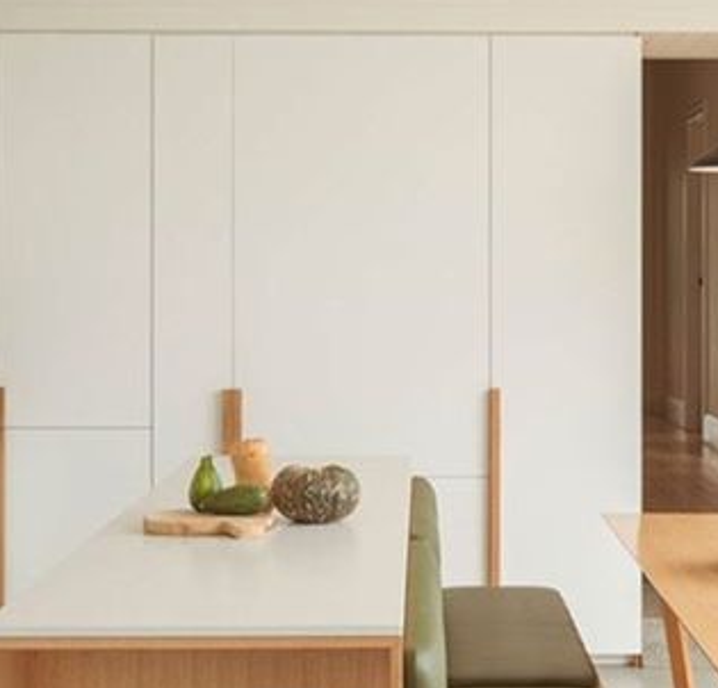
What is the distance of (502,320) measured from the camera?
6949mm

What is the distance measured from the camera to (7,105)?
23.1 ft

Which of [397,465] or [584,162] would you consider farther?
[584,162]

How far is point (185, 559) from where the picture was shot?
3.59 metres

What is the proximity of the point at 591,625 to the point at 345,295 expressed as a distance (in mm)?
1532

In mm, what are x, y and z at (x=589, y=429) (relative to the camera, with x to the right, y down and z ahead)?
(853, 315, 6947)

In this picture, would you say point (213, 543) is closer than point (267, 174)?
Yes

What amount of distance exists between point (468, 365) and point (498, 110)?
935mm

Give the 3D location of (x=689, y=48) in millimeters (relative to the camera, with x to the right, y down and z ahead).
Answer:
(1250, -1117, 7139)

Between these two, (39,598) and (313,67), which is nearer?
(39,598)

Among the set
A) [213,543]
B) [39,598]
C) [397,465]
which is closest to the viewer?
[39,598]

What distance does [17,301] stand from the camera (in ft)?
23.1

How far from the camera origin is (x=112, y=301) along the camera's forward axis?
7028mm

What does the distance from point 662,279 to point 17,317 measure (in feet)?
32.4

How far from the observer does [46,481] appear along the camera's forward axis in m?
7.05

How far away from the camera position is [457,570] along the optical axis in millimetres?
6972

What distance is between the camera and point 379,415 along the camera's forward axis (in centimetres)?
697

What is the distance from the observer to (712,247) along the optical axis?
13533 millimetres

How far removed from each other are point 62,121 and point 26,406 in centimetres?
104

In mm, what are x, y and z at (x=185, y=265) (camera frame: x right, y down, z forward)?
(-627, -283, 7004)

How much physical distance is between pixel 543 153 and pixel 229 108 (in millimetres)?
1152

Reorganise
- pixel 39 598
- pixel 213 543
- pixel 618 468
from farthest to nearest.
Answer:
pixel 618 468, pixel 213 543, pixel 39 598

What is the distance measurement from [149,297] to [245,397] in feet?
1.65
